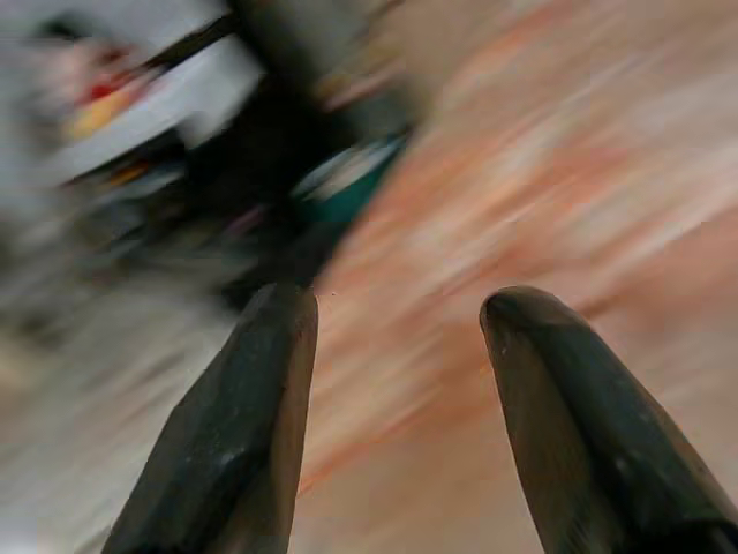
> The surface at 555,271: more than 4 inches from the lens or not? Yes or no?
Yes.
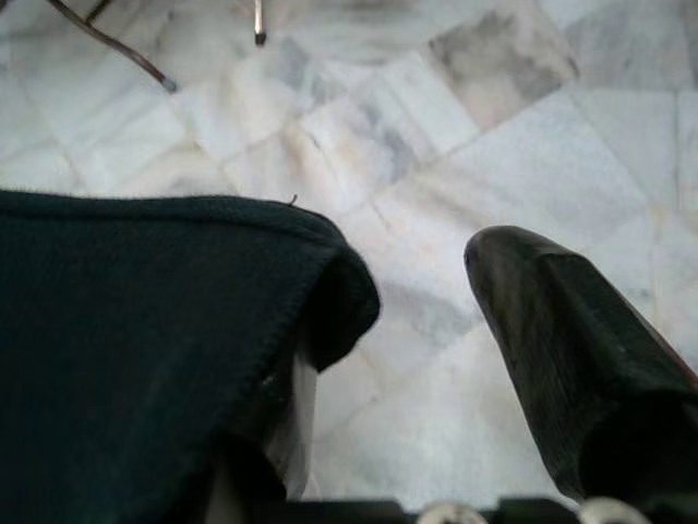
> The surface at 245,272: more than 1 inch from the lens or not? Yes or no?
Yes.
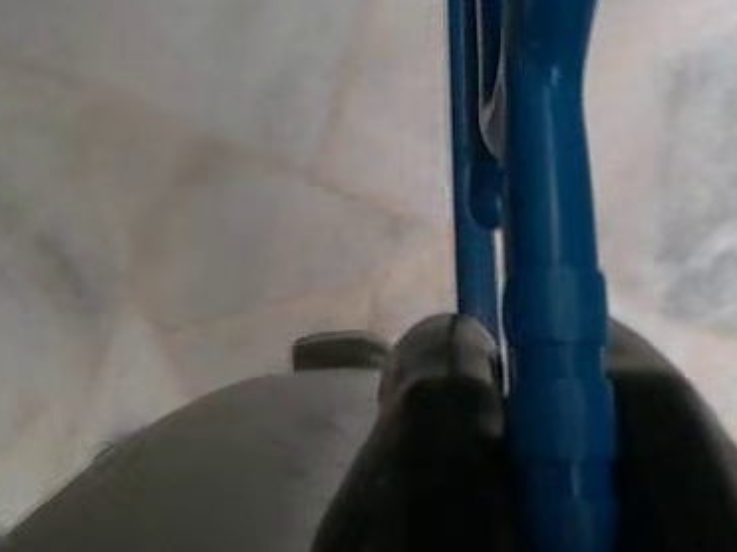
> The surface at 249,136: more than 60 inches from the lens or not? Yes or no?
No.
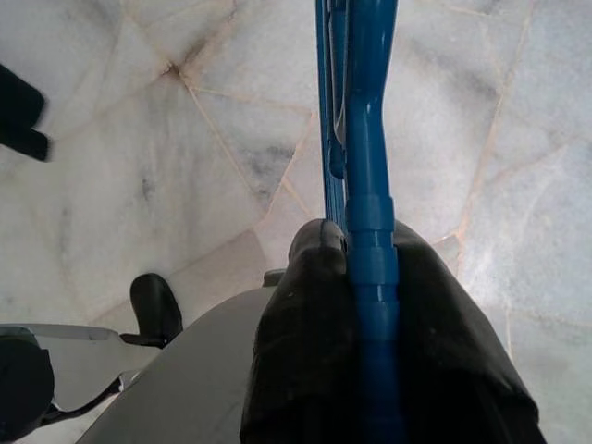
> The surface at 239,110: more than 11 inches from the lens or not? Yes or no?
Yes.
